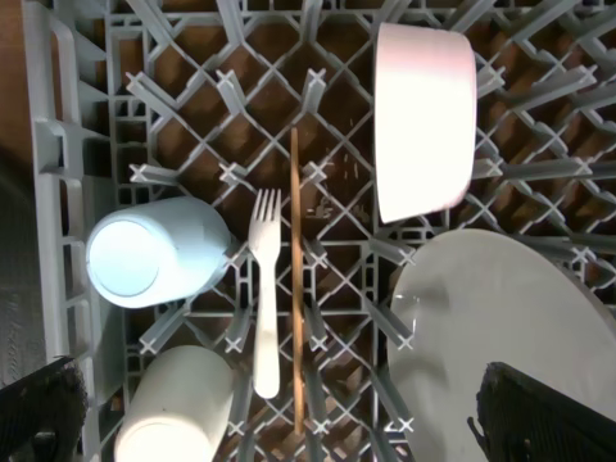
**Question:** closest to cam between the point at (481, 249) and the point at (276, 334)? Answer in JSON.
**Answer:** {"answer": "point at (481, 249)"}

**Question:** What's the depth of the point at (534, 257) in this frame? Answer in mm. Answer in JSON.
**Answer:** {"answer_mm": 211}

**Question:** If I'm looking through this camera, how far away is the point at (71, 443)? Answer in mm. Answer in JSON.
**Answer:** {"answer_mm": 87}

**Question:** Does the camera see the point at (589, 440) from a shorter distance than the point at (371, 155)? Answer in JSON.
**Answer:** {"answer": true}

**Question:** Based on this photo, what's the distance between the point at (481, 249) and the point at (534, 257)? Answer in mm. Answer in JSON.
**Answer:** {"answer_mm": 38}

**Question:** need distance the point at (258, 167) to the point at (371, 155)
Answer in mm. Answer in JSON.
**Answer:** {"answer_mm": 89}

